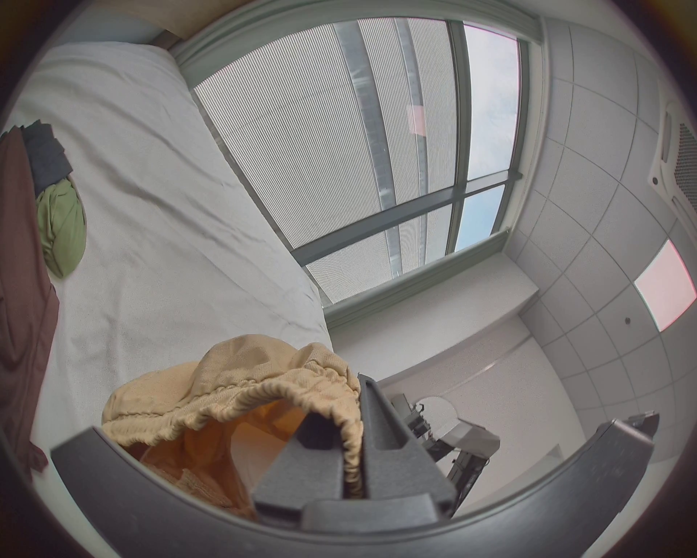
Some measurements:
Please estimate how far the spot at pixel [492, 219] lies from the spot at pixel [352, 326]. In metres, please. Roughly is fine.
2.35 metres
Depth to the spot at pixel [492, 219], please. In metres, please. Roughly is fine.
2.09 metres
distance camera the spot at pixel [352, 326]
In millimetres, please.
2282 millimetres
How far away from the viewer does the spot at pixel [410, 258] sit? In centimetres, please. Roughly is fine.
199 centimetres
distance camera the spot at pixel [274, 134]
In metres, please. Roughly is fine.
0.88 metres
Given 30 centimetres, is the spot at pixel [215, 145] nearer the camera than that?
no
